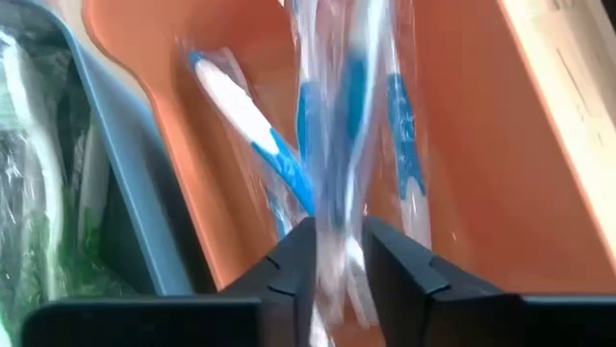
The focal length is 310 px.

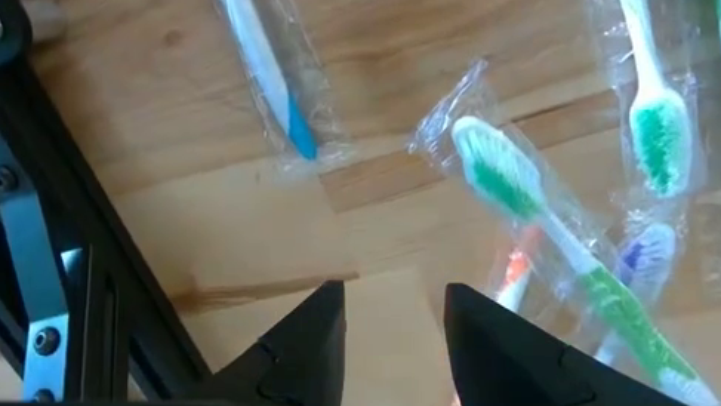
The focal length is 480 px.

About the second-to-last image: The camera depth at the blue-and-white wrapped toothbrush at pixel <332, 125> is 11.3 cm.
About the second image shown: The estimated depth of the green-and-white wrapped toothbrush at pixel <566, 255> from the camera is 15.5 cm.
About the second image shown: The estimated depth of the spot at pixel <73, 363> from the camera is 14.8 cm.
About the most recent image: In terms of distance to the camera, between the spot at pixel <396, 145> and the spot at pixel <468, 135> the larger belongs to the spot at pixel <396, 145>.
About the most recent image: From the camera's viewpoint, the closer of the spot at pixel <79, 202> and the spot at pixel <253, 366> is the spot at pixel <253, 366>.
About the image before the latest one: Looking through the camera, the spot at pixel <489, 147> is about 13.3 cm away.
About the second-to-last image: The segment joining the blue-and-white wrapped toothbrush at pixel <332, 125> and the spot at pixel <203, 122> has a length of 8.4 cm.
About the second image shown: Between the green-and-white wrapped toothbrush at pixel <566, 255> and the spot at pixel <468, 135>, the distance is 6.3 cm.
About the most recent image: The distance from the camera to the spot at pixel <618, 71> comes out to 14.0 cm.
